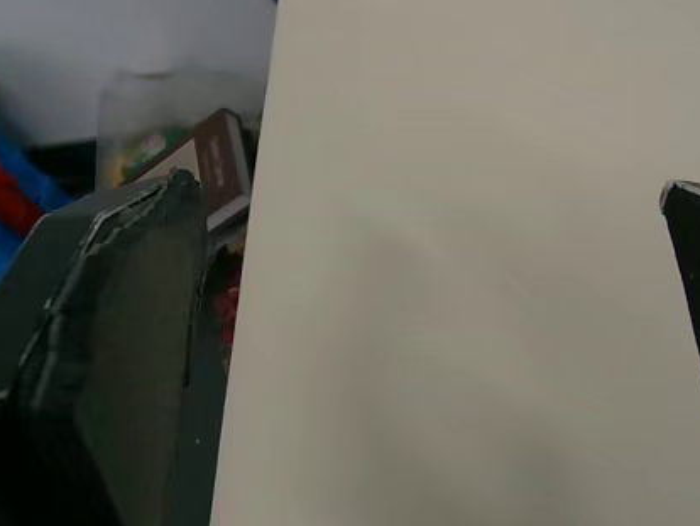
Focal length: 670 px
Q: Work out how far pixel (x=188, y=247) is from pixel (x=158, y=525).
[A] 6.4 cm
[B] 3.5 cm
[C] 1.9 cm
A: B
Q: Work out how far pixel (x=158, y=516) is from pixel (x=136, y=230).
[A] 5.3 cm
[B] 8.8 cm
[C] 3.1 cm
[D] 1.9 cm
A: C
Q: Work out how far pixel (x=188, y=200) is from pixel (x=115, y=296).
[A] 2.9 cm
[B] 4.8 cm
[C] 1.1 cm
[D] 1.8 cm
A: A
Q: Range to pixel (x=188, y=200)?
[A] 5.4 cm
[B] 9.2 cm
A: B
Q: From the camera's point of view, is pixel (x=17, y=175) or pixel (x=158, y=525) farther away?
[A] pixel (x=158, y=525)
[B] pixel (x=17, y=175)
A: B
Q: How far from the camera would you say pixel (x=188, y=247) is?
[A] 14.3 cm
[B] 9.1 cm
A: B
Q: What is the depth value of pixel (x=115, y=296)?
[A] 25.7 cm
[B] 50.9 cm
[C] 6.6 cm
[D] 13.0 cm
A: C
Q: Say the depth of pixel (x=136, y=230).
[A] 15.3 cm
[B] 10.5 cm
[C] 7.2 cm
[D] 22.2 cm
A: C
